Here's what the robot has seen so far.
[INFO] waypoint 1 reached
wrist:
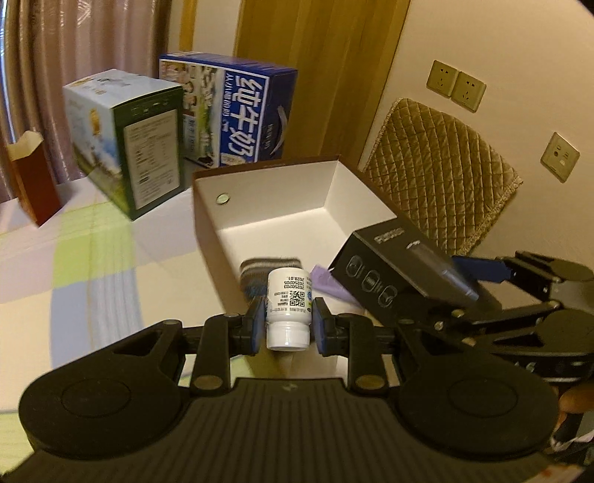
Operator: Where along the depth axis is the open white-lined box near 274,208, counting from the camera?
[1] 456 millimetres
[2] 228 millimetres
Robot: [1]
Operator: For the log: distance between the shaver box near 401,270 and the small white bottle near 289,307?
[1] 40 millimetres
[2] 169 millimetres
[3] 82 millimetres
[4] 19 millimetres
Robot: [3]
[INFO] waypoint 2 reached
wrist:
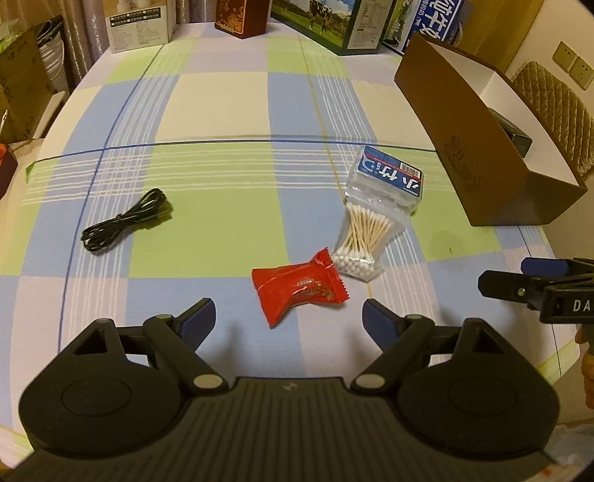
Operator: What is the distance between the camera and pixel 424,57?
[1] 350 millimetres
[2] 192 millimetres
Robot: [1]
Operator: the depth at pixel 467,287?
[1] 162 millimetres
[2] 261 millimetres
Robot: [2]
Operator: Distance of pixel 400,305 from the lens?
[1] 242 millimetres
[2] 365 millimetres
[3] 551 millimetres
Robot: [1]
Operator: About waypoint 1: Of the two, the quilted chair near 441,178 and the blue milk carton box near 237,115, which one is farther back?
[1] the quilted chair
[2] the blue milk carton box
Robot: [1]
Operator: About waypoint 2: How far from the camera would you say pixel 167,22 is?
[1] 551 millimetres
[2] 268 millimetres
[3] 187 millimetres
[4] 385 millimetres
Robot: [4]
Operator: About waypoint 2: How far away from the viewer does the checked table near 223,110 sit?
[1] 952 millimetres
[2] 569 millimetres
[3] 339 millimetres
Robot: [3]
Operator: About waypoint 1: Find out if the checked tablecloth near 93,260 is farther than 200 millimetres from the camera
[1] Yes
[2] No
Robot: [1]
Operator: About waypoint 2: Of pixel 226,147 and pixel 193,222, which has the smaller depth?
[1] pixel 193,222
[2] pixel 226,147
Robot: [1]
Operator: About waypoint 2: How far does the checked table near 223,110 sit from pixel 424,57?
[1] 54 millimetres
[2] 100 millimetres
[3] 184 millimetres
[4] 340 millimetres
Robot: [4]
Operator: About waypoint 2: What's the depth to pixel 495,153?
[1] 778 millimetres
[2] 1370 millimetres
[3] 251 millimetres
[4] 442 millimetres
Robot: [3]
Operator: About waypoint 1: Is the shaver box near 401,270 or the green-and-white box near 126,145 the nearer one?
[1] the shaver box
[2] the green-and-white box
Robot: [1]
